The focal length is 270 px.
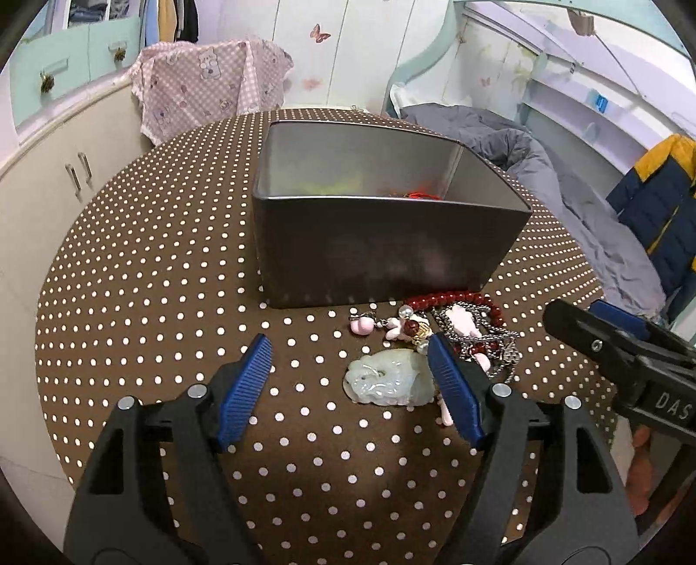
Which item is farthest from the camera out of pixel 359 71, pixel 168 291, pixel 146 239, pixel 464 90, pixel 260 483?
pixel 464 90

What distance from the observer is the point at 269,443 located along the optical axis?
0.091 metres

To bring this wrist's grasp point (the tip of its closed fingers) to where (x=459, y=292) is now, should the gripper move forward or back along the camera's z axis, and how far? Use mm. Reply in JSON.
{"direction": "forward", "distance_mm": 26}

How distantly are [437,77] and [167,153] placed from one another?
1.817 meters

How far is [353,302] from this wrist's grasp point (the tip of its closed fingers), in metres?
0.022

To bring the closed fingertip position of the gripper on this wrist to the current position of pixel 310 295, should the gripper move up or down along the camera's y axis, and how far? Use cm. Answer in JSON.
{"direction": "up", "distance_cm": 2.1}

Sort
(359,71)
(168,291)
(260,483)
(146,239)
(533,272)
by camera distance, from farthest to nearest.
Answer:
(359,71) > (533,272) > (146,239) > (168,291) > (260,483)

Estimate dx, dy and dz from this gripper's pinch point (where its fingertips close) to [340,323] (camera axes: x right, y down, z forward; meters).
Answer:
(-0.004, -0.007, 0.008)

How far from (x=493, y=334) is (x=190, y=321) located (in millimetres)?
172

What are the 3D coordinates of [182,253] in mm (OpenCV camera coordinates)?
(-108, -10, 150)

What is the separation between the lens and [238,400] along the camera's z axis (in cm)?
7.2

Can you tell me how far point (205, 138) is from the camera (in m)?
0.270

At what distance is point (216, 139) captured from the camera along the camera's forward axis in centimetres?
26.9

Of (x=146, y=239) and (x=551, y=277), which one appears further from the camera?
(x=551, y=277)

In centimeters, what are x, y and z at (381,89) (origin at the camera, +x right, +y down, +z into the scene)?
(20.6, -116.3, 145.9)

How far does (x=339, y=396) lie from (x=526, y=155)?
113.0 cm

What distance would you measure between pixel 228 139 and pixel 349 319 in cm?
26.5

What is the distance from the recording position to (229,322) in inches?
4.99

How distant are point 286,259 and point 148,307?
0.300ft

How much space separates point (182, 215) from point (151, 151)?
0.563ft

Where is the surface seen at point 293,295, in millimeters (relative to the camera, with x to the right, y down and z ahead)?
(-28, 13, 131)

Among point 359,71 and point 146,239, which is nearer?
point 146,239

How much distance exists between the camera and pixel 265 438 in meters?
0.092

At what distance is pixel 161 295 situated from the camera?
127 mm

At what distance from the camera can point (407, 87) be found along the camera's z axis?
1.434 metres

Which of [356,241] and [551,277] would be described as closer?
[356,241]

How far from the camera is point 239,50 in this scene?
0.647m
